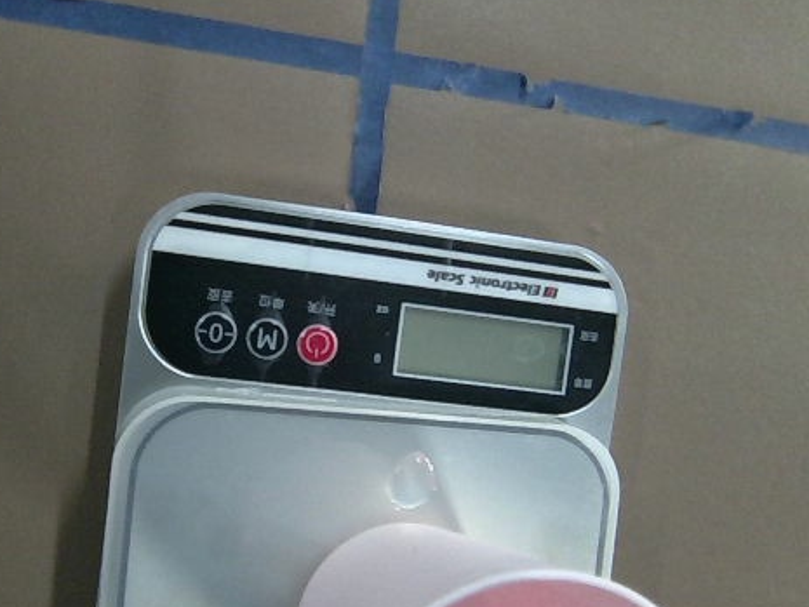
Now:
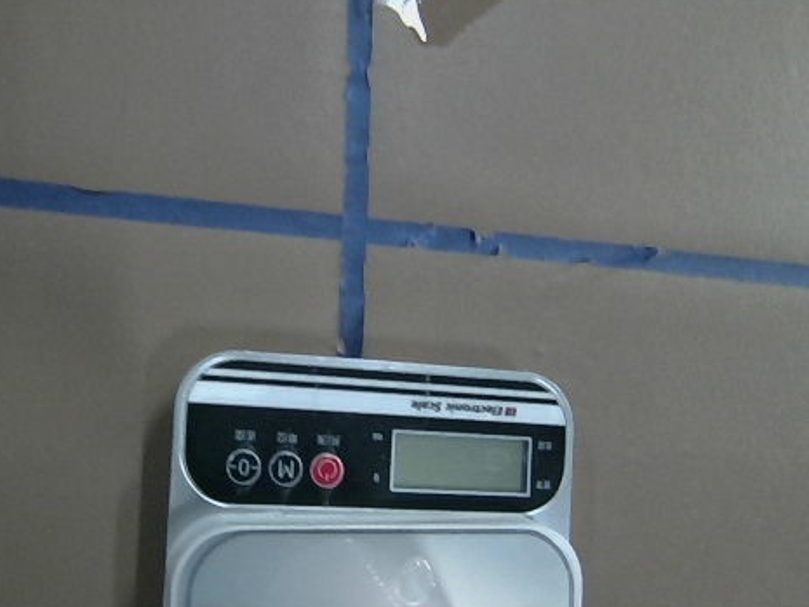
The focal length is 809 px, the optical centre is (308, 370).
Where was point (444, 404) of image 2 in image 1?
[468, 277]
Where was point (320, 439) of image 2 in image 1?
[312, 306]
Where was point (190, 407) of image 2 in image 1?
[154, 257]
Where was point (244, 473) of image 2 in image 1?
[216, 340]
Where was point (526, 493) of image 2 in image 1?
[560, 390]
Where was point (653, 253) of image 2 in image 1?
[746, 120]
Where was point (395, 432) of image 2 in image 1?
[405, 305]
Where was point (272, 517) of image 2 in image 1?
[244, 393]
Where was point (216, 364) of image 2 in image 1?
[190, 208]
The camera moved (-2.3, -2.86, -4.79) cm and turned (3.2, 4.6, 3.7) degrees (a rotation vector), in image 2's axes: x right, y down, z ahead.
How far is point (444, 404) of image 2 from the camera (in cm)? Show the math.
Match in image 1: (468, 277)
Lens distortion: small
Without the rotation = (468, 277) rotated by (-3.2, -4.6, -3.7) degrees = (396, 316)
Parallax in y = 316 - 404 = -88 px
Pixels from centre = 316 - 370 = -54 px
Depth = (focal length * move down - pixels from centre * move ahead) / parallax = (809 * (-2.86) - (-54) * (-4.79)) / (-88) = (-2313.74 - 258.66) / (-88) = -2572.4 / (-88) = 29.2 cm
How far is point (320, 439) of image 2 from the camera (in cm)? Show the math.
Match in image 1: (312, 306)
Lens distortion: small
Without the rotation = (312, 306) rotated by (-3.2, -4.6, -3.7) degrees = (244, 353)
Parallax in y = 353 - 439 = -86 px
Pixels from centre = 353 - 370 = -17 px
Depth = (focal length * move down - pixels from centre * move ahead) / parallax = (809 * (-2.86) - (-17) * (-4.79)) / (-86) = (-2313.74 - 81.43) / (-86) = -2395.17 / (-86) = 27.9 cm
